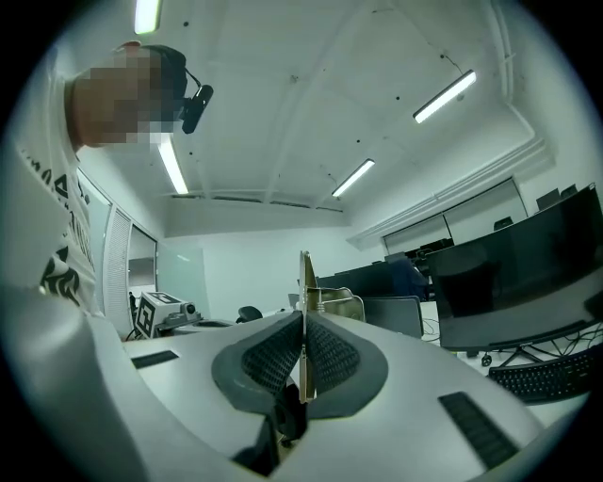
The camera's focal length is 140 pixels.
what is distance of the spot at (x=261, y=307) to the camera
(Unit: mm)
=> Roughly 2639 millimeters.
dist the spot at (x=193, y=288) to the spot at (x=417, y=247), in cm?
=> Roughly 512.1 centimeters in a straight line.
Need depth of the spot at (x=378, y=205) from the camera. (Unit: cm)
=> Looks like 359.4 centimeters.
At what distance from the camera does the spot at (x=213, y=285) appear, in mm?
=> Depth: 2440 millimeters.
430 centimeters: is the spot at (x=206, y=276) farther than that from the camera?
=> no
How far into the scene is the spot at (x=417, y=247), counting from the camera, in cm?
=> Roughly 305.3 centimeters from the viewpoint.
